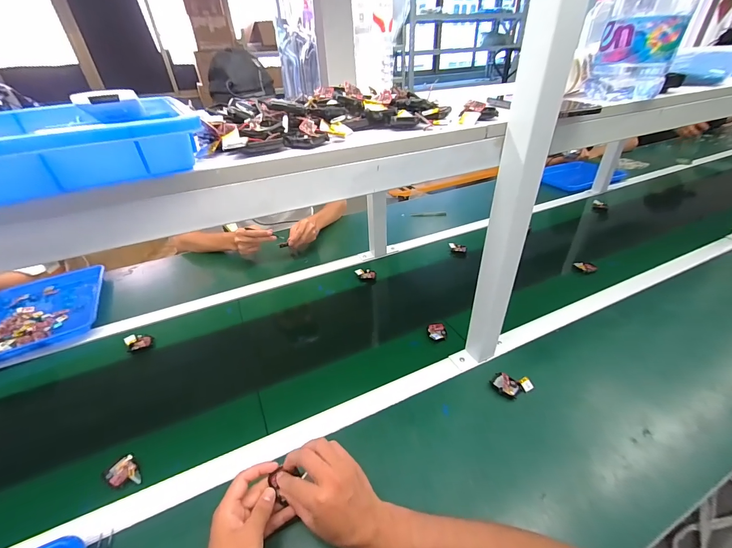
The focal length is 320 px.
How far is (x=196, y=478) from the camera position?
18.87 inches

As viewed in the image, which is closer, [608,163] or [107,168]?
[107,168]

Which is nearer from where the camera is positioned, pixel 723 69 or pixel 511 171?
pixel 511 171

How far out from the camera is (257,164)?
1.009 ft

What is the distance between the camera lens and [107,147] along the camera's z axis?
239 mm

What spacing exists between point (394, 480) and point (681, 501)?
37.0 centimetres

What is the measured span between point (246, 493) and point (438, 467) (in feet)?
0.868

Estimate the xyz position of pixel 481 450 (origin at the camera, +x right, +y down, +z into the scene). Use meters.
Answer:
(0.171, 0.261, 0.470)

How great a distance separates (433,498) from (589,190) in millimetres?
1187

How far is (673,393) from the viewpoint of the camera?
511 millimetres

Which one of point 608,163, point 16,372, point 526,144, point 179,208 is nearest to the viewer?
point 179,208

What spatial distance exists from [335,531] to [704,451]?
0.510m

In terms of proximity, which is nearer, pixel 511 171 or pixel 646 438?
pixel 511 171

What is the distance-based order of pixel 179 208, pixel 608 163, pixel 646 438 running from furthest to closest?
pixel 608 163 > pixel 646 438 > pixel 179 208

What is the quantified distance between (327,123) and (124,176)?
21.1 centimetres

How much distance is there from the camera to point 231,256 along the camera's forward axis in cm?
100.7

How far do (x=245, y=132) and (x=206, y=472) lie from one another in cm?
49.0

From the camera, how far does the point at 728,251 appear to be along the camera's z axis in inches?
29.28

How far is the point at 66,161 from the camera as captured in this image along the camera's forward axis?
23.5cm

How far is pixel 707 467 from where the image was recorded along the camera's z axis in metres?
0.435

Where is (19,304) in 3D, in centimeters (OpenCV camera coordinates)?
(-86.8, 7.7, 79.8)

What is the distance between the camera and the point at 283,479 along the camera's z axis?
1.278 feet

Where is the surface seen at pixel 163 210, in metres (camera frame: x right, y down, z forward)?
(-0.181, -0.057, 0.285)
